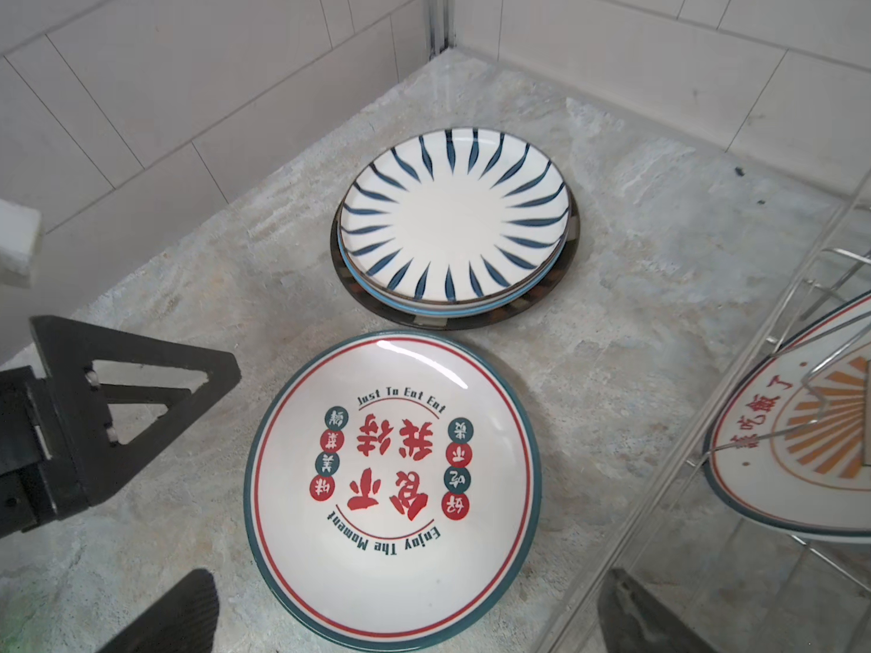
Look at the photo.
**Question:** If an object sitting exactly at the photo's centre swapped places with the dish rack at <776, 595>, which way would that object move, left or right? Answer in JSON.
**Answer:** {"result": "right"}

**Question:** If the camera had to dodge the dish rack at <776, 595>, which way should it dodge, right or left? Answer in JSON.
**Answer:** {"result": "left"}

